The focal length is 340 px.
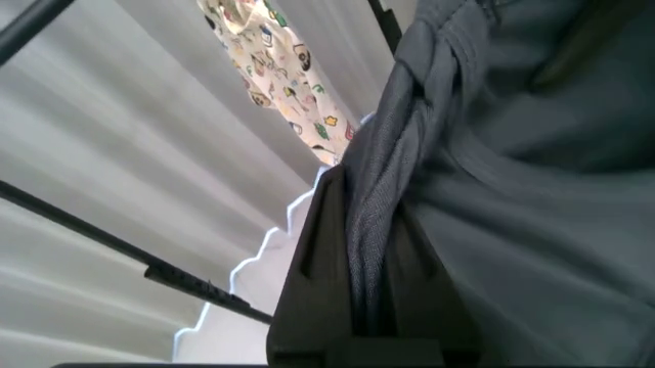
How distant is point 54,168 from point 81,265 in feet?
1.188

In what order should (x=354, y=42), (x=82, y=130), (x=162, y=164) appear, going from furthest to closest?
(x=354, y=42) → (x=162, y=164) → (x=82, y=130)

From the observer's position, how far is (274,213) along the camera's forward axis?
1.549 m

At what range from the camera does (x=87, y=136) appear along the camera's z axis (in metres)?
1.036

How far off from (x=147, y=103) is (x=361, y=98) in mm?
921

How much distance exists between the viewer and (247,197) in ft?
4.716

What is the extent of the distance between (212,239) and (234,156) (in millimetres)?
384

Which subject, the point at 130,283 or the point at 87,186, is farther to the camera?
the point at 130,283

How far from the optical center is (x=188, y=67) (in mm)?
1119

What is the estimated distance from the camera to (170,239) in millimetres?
1338

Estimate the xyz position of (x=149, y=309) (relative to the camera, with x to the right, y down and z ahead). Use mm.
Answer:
(-728, 513, 1370)

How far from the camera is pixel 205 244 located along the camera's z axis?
142.8 cm

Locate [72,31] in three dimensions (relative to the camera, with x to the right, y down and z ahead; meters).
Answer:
(-0.711, -0.437, 0.921)

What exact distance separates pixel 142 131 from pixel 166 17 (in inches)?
14.71

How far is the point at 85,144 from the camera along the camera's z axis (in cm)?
104.2

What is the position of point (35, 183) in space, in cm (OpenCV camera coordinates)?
(-88.9, -0.8, 100.6)

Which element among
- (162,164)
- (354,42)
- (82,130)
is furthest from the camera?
(354,42)

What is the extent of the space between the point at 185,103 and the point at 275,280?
798 mm

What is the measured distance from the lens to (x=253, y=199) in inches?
57.45

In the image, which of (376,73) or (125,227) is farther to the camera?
(376,73)

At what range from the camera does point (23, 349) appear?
112.5cm

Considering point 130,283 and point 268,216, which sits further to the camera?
point 268,216

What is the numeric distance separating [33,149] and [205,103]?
1.713ft
